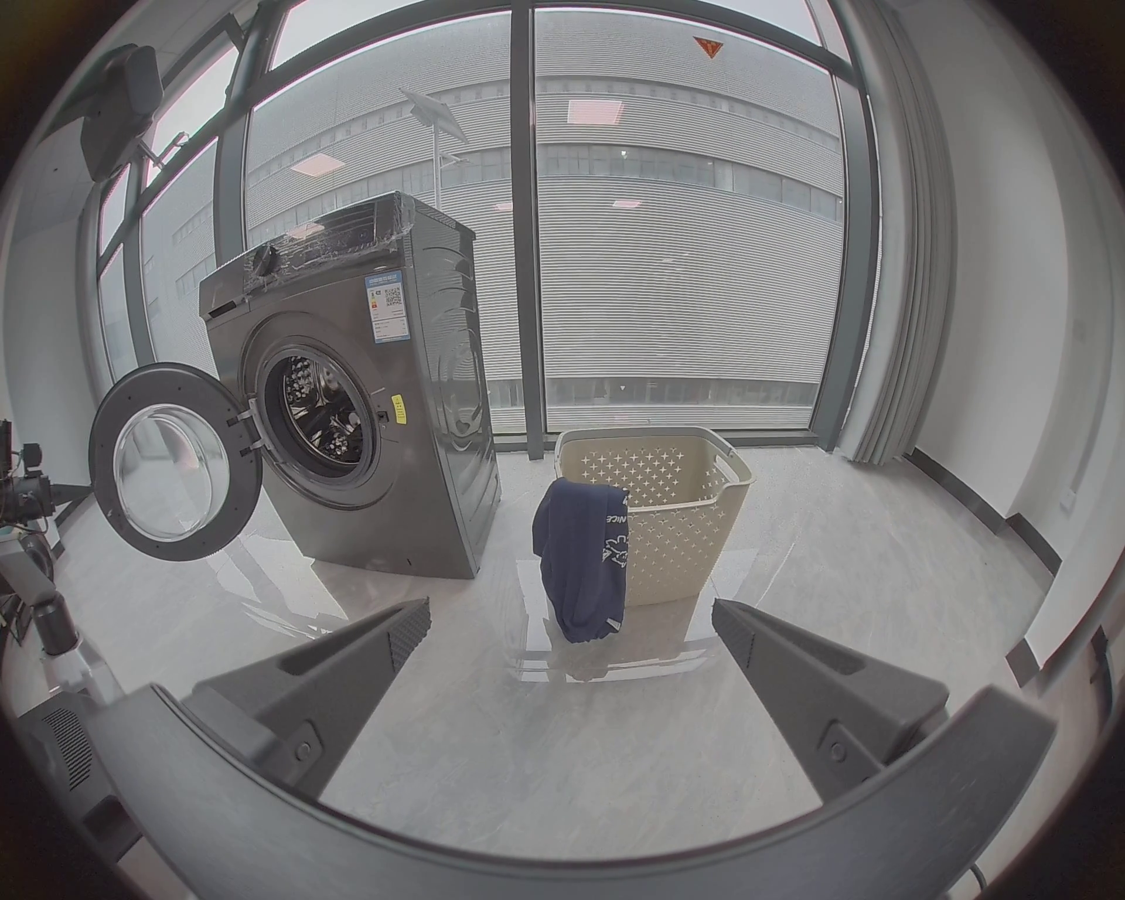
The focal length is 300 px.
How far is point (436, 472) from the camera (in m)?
0.562
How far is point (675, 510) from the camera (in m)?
0.506
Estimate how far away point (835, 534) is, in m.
0.790
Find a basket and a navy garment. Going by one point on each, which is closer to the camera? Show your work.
Basket: at (685, 479), depth ≈ 75.8 cm
Navy garment: at (580, 529), depth ≈ 48.4 cm
Comparison: 48.4 < 75.8
Closer to the camera: navy garment
